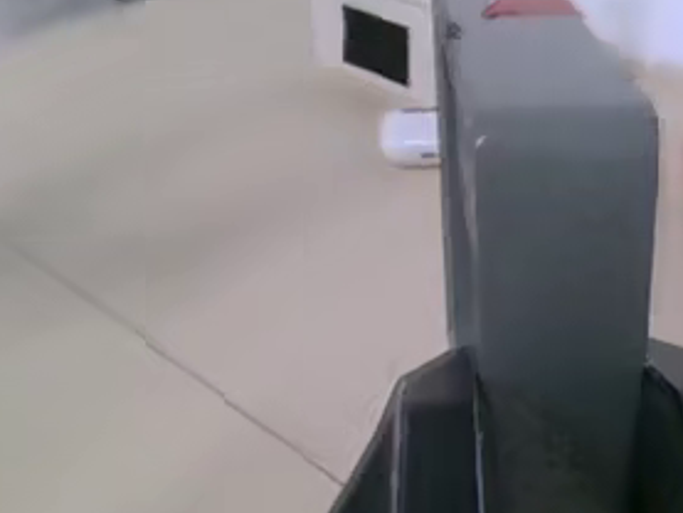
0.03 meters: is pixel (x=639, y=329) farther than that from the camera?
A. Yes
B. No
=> A. Yes
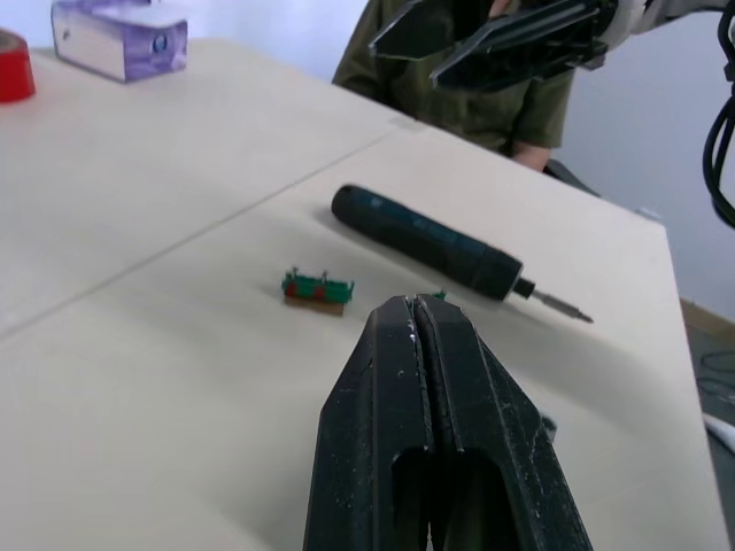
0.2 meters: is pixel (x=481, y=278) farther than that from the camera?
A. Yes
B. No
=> A. Yes
